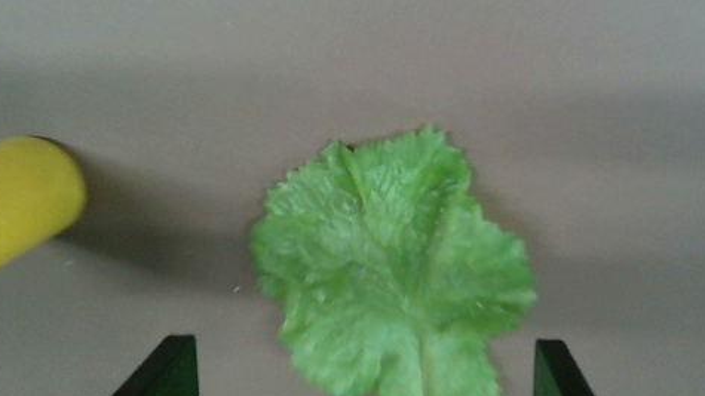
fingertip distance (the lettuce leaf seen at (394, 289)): 4 inches.
